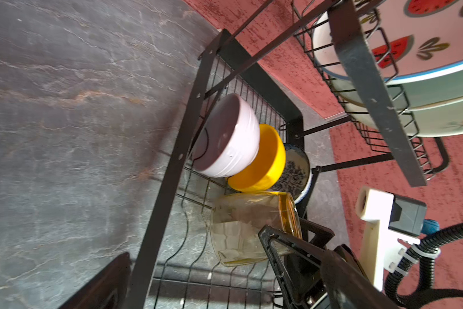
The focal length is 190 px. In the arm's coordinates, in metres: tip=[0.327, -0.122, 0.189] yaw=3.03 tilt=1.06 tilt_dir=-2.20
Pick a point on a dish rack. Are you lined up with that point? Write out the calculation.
Dish rack: pixel (181, 287)
Going straight down, the gripper lands at: (118, 250)
Gap right in the image ≈ 0.084 m
Gap up in the image ≈ -0.044 m
Image right, in the arm's axes = (cos(yaw), sin(yaw)) = (cos(3.03), sin(3.03)) = (-0.994, 0.111)
Image up, in the arm's axes = (-sin(yaw), cos(yaw)) = (-0.111, -0.994)
Move = gap right · image right + gap up · image up = 0.084 · (-0.994, 0.111) + (-0.044) · (-0.111, -0.994) = (-0.079, 0.053) m
Target = tip + move = (0.327, -0.122) + (-0.079, 0.053) = (0.248, -0.069) m
Length of the move = √((-0.079)² + 0.053²) = 0.095 m
Lined up (within 0.02 m)? 0.095 ≥ 0.02, so no
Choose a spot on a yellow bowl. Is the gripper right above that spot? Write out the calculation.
Yellow bowl: pixel (260, 176)
Going straight down, the gripper lands at: (118, 250)
Gap right in the image ≈ 0.145 m
Gap up in the image ≈ 0.087 m
Image right, in the arm's axes = (cos(yaw), sin(yaw)) = (cos(3.03), sin(3.03)) = (-0.994, 0.111)
Image up, in the arm's axes = (-sin(yaw), cos(yaw)) = (-0.111, -0.994)
Move = gap right · image right + gap up · image up = 0.145 · (-0.994, 0.111) + 0.087 · (-0.111, -0.994) = (-0.154, -0.070) m
Target = tip + move = (0.327, -0.122) + (-0.154, -0.070) = (0.173, -0.192) m
Length of the move = √((-0.154)² + (-0.070)²) = 0.169 m
Lined up (within 0.02 m)? 0.169 ≥ 0.02, so no
